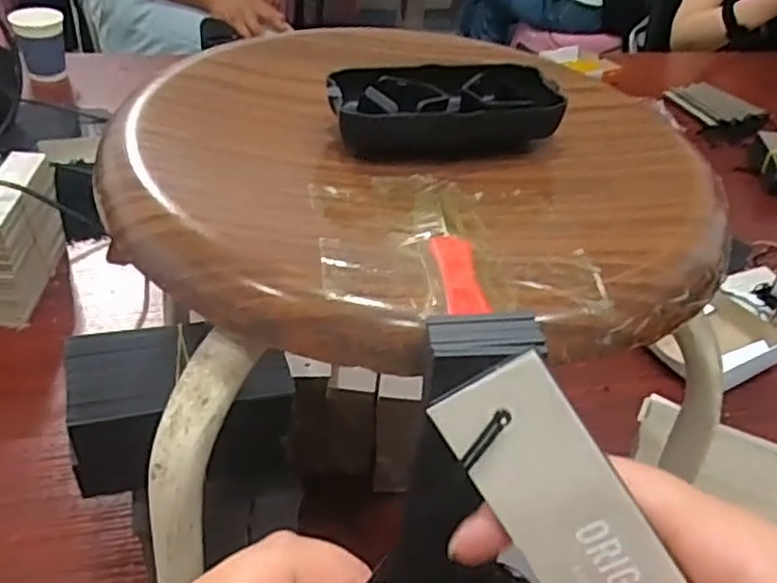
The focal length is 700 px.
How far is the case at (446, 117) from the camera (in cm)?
35.0
